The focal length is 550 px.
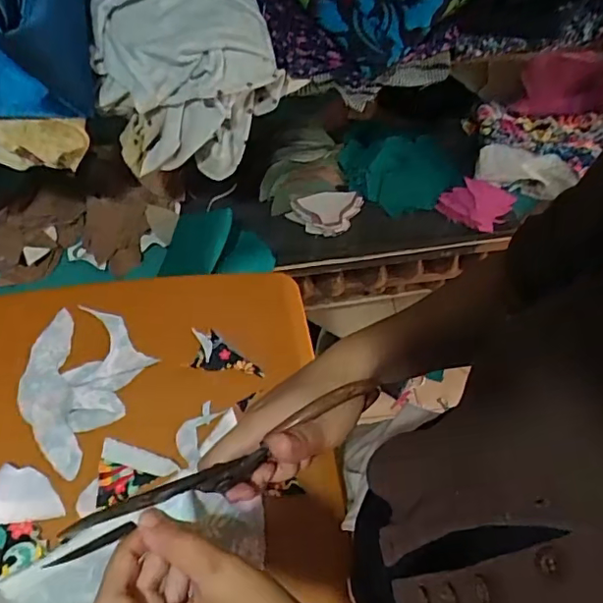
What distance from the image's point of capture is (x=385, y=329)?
37.4 cm

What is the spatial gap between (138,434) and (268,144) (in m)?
0.488

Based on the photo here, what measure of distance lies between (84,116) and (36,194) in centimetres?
30.2

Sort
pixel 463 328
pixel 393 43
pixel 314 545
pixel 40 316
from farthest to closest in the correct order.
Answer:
pixel 40 316 > pixel 393 43 > pixel 314 545 > pixel 463 328

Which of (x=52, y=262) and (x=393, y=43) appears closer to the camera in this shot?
(x=393, y=43)

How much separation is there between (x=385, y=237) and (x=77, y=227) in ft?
1.500

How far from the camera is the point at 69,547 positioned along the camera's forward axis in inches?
20.71

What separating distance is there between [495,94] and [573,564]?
0.955 meters

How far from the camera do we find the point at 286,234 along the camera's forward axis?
81.4 centimetres

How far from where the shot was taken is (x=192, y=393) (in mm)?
601

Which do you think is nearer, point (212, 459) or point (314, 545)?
point (212, 459)

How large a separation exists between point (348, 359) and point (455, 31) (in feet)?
1.467

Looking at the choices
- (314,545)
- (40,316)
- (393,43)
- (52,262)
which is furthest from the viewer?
(52,262)

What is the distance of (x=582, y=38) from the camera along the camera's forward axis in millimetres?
640

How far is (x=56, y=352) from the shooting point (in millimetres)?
618

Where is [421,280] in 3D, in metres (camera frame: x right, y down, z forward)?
(0.234, -0.041, 1.069)

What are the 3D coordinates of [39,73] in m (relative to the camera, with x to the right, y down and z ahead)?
(-0.237, -0.207, 0.498)

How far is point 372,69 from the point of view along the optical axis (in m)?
0.579

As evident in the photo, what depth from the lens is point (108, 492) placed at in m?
0.548

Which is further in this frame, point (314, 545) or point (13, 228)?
point (13, 228)

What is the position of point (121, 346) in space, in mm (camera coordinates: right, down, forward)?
(-205, 51, 624)

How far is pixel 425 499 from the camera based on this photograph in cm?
31.6

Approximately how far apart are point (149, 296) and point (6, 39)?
0.970ft
